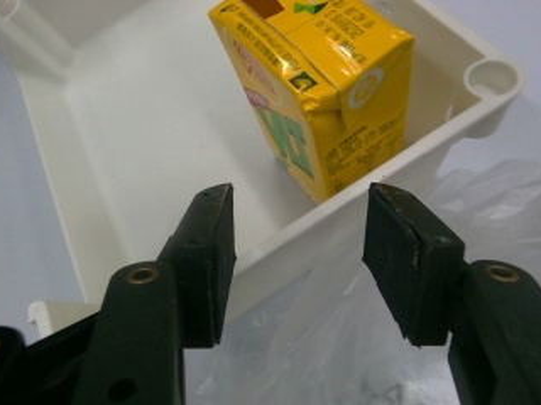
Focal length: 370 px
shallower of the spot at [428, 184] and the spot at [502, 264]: The spot at [502, 264]
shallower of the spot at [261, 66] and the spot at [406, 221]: The spot at [406, 221]
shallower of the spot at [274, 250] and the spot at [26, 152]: The spot at [274, 250]
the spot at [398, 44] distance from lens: 105 millimetres
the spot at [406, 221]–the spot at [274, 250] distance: 54 millimetres
